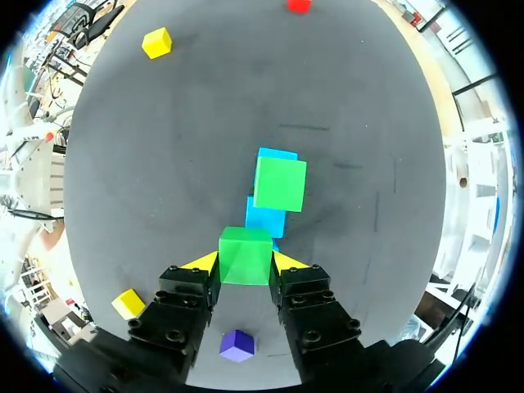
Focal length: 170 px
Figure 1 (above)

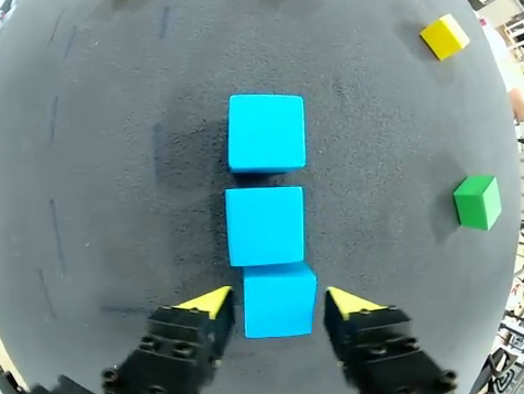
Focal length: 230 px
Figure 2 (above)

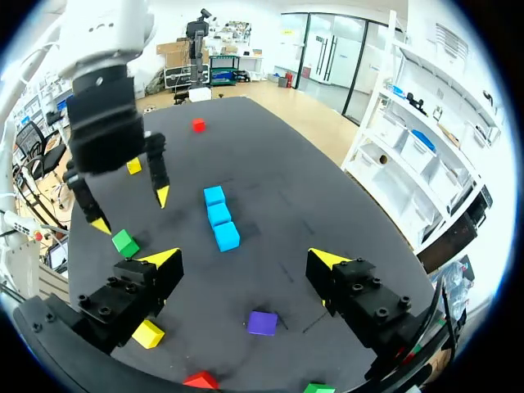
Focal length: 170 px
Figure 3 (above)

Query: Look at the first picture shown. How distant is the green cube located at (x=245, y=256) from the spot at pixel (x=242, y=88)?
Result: 6.1 inches.
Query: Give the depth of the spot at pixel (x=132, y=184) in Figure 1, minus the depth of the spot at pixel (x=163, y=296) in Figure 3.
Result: 3.4 inches.
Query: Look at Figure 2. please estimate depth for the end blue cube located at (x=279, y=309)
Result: 3.4 inches.
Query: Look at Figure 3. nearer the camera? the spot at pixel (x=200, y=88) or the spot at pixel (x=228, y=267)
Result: The spot at pixel (x=228, y=267).
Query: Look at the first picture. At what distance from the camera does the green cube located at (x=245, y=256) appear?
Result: 3.6 inches.
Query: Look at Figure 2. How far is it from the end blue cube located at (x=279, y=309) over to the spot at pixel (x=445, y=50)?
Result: 8.8 inches.
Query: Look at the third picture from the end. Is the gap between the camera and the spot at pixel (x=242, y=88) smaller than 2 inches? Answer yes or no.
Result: No.
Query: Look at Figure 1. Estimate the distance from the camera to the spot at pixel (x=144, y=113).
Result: 6.1 inches.
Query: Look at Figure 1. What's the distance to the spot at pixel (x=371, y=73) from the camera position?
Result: 5.9 inches.
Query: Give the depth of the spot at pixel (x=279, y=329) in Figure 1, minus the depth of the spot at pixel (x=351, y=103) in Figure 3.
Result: -100.4 inches.
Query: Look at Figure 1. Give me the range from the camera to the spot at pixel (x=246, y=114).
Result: 6.1 inches.
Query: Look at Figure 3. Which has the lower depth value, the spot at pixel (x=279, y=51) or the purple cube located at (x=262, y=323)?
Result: The purple cube located at (x=262, y=323).
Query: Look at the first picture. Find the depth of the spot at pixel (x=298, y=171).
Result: 3.9 inches.
